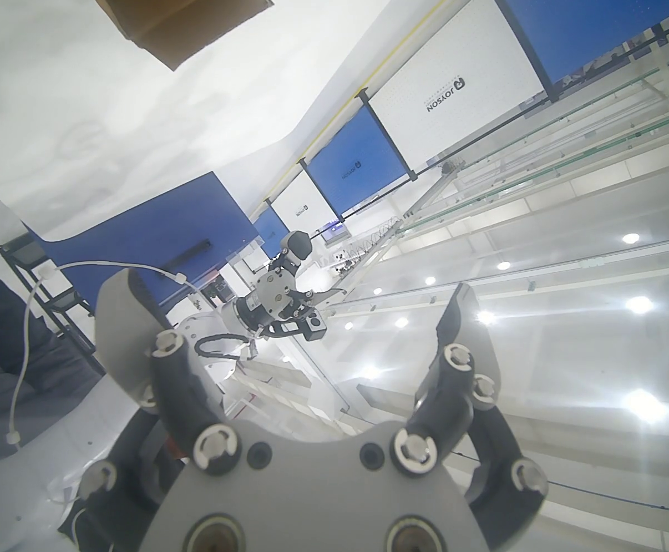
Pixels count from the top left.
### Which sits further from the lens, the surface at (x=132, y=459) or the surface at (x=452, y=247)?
the surface at (x=452, y=247)

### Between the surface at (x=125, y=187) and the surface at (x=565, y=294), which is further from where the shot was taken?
the surface at (x=565, y=294)

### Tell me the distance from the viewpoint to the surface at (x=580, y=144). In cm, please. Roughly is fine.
around 395 centimeters

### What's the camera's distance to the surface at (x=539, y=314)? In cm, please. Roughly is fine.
around 400 centimeters

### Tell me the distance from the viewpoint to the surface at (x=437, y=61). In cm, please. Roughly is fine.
around 243 centimeters

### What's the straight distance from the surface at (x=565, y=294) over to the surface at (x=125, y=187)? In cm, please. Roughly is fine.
around 498 centimeters

